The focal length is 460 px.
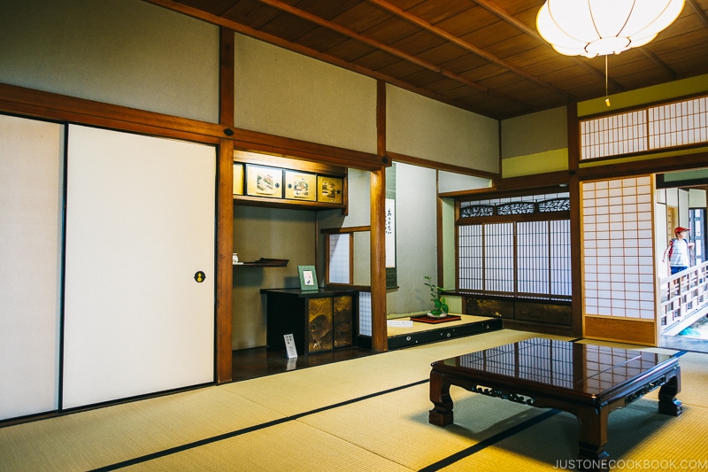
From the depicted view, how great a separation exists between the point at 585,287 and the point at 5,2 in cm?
612

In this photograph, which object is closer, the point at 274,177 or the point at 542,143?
the point at 274,177

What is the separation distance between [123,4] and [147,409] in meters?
2.74

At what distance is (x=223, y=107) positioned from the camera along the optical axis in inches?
144

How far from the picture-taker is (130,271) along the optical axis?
126 inches

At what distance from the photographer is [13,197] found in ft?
9.16

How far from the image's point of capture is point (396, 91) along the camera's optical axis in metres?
5.14

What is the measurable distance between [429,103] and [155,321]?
13.0ft

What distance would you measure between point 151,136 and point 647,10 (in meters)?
3.26

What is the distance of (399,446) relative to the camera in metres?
2.36

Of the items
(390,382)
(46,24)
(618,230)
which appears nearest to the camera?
(46,24)

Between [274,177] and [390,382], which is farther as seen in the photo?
[274,177]

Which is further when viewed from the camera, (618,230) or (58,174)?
(618,230)

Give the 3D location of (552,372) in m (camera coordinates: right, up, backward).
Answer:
(1.08, -0.74, -2.50)

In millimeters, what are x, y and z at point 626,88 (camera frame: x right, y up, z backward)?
(3211, 1733, -5418)

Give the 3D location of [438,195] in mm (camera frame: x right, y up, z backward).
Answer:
(1365, 658, -7418)

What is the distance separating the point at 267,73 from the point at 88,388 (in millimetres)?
2767

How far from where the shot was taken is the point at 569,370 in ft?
8.38

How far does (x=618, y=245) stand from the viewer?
18.0 ft

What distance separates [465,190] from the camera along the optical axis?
7059 millimetres

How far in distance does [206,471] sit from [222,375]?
1.55 meters

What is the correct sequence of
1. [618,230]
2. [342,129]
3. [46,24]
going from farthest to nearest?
[618,230] > [342,129] > [46,24]

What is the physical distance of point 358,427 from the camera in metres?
2.63
